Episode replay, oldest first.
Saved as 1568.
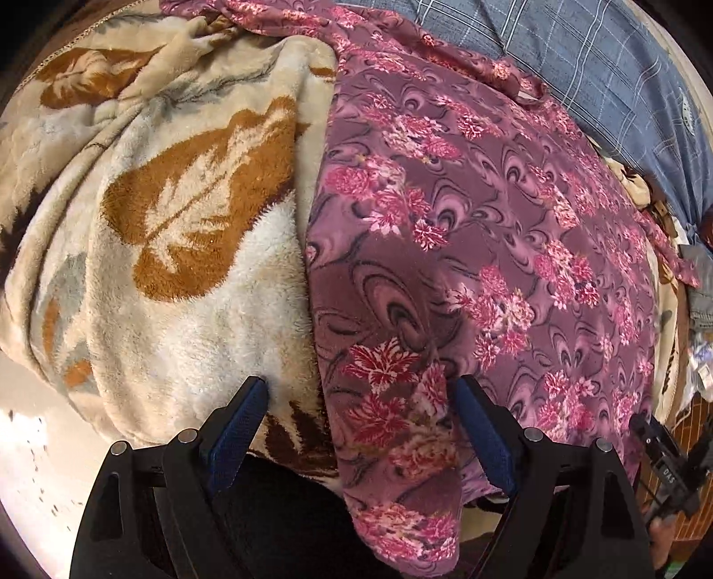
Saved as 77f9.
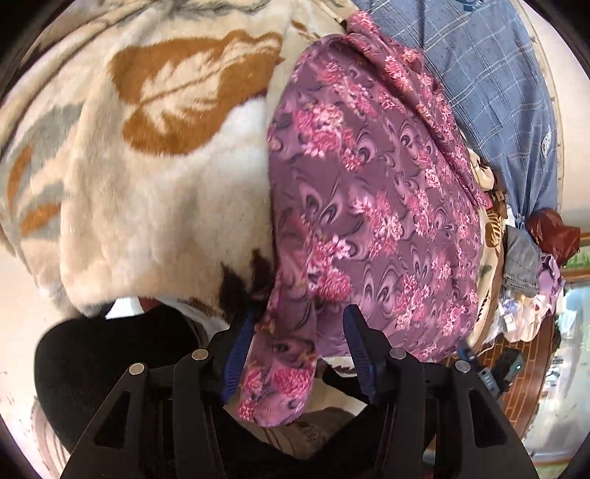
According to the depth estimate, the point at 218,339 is 8.8 cm from the camera.
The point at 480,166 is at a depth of 49.8 cm.
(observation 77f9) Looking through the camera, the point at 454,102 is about 38.5 cm away.
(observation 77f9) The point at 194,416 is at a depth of 4.8 cm.
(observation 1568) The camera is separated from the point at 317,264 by 10.4 cm.
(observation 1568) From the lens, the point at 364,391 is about 9.5 cm away.
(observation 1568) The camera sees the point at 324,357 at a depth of 9.8 cm.
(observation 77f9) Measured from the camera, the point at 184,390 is 5.7 cm away.
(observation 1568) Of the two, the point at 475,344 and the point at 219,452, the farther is the point at 475,344.
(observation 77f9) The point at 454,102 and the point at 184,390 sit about 68.6 cm from each other.
